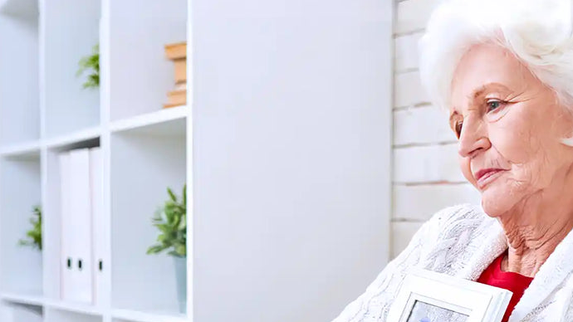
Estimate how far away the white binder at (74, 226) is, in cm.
179.0
